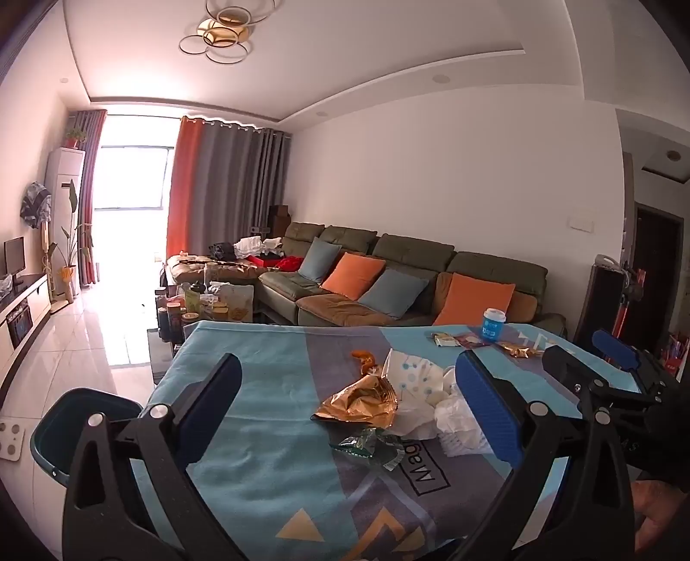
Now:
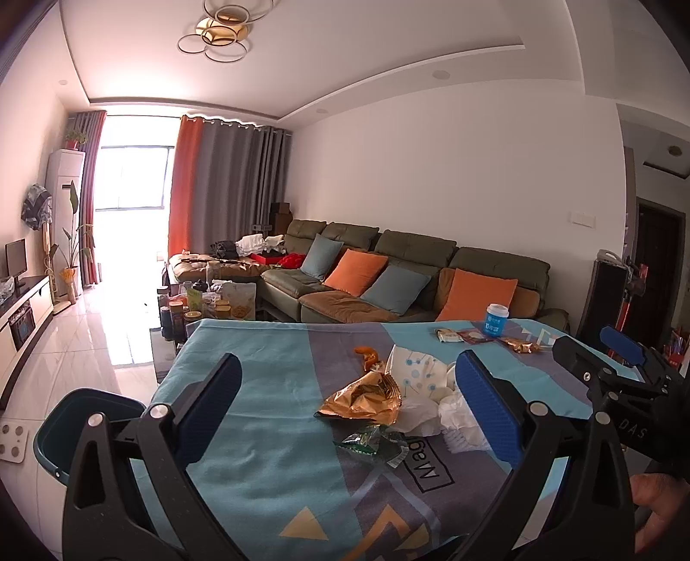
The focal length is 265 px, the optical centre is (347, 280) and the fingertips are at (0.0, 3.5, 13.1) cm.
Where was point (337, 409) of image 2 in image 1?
[333, 412]
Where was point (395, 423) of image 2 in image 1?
[391, 426]
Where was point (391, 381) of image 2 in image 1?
[388, 384]
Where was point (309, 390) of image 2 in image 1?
[306, 393]
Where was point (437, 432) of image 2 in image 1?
[432, 436]
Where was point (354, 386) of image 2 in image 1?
[351, 390]
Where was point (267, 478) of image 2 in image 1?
[263, 480]
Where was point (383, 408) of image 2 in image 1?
[379, 411]
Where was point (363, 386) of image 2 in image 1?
[360, 390]
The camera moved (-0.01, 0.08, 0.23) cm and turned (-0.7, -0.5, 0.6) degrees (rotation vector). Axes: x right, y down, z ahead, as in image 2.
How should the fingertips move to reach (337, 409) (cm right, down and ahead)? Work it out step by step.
In image 1: (333, 412)
Lens distortion: small
Corrected for the turn = (333, 412) rotated by (0.7, 0.5, -0.6) degrees = (337, 408)
Shift in y = 408 - 409 = -1 px, too small to triangulate
Depth by eye ≈ 27.3 cm
Right of the camera ≈ -1.2 cm
Down from the camera ≈ 14.6 cm
Offset = (right, down, depth) - fingertips = (-1.2, 14.6, 27.3) - (0.0, 3.5, 13.1) = (-1.2, 11.1, 14.2) cm
If I closed now, would that point be between the fingertips? no
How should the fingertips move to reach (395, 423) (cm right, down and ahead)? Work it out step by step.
In image 1: (391, 426)
Lens distortion: too large to triangulate
Depth by eye ≈ 23.6 cm
Right of the camera ≈ 4.8 cm
Down from the camera ≈ 14.4 cm
Offset = (right, down, depth) - fingertips = (4.8, 14.4, 23.6) - (0.0, 3.5, 13.1) = (4.8, 10.9, 10.5) cm
If I closed now, would that point be between the fingertips? no
